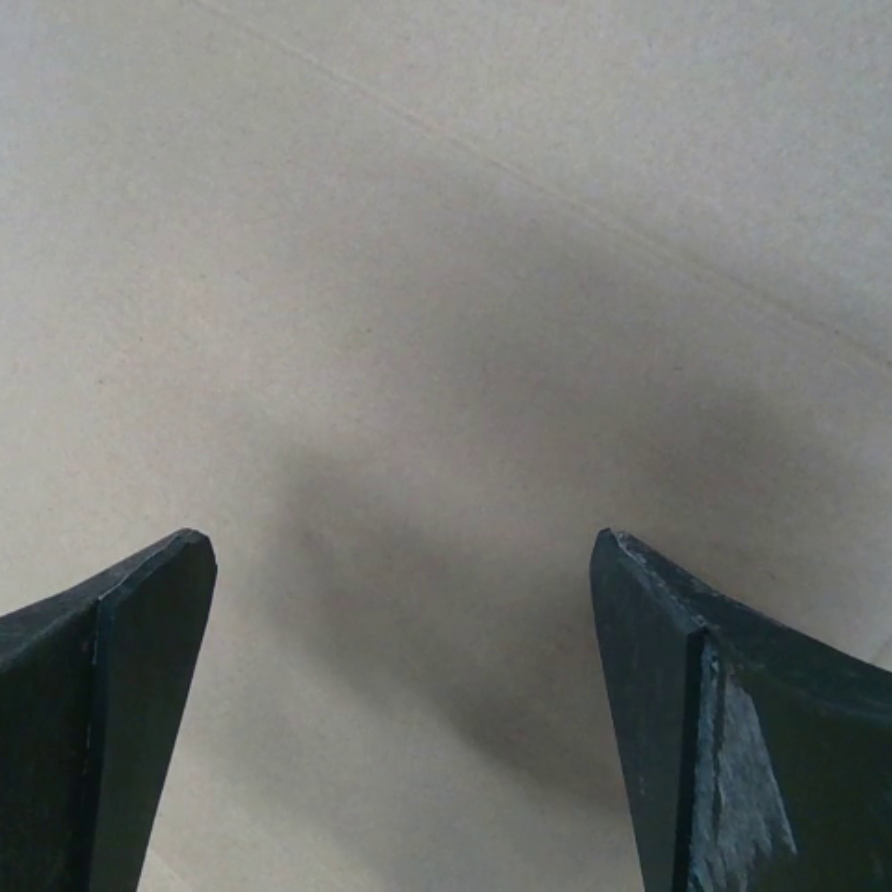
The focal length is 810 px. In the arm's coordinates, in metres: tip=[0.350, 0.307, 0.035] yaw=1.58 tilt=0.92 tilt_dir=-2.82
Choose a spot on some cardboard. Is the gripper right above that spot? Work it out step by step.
Cardboard: pixel (400, 288)
Where the gripper would land: (433, 538)
Error right in the picture ≈ -0.007 m
Error up in the picture ≈ 0.052 m
Picture right, in the arm's axes = (cos(yaw), sin(yaw)) = (cos(1.58), sin(1.58)) = (-0.009, 1.000)
Picture up, in the arm's axes = (-sin(yaw), cos(yaw)) = (-1.000, -0.009)
Move = error right * picture right + error up * picture up = -0.007 * (-0.009, 1.000) + 0.052 * (-1.000, -0.009) = (-0.052, -0.007) m
New position = tip + move = (0.350, 0.307) + (-0.052, -0.007) = (0.298, 0.300) m
Distance to move = sqrt((-0.052)^2 + (-0.007)^2) = 0.052 m
Lined up (within 0.02 m)? 0.052 >= 0.02, so no
